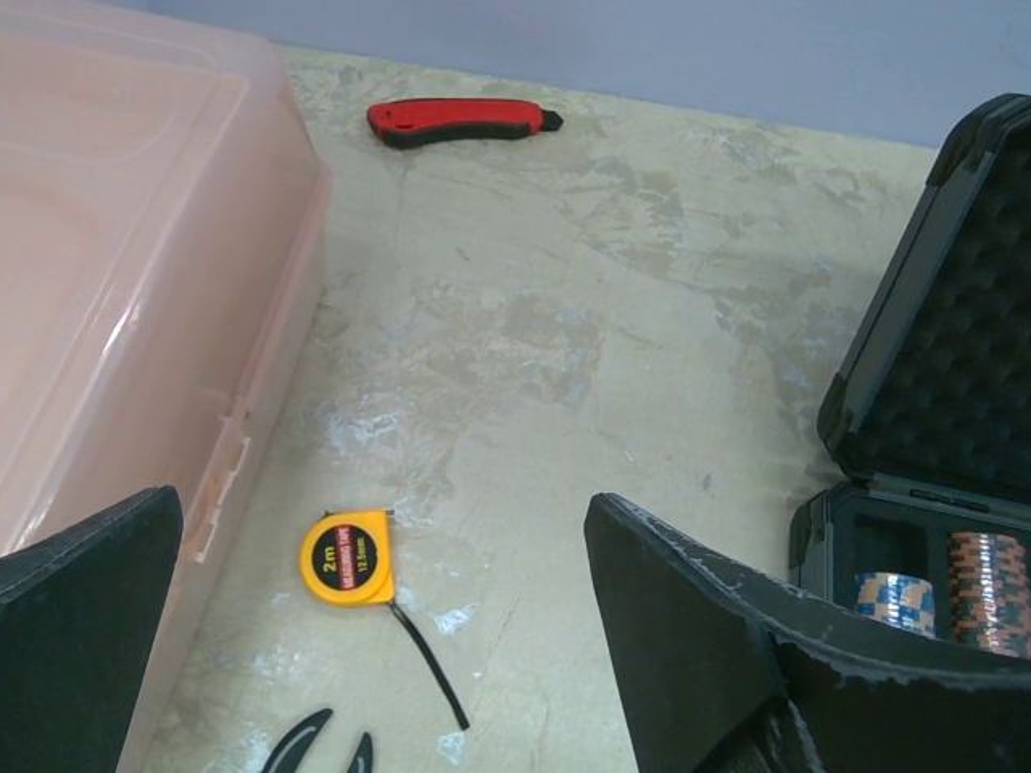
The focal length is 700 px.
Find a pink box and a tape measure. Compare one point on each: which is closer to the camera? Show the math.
Pink box: pixel (24, 237), depth ≈ 28.4 cm
Tape measure: pixel (348, 556), depth ≈ 42.2 cm
Depths: 28.4 < 42.2
Closer to the camera: pink box
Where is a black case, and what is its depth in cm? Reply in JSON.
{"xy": [956, 411], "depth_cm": 40.2}
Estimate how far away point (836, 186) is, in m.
0.561
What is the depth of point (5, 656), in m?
0.084
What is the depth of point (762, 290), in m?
0.521
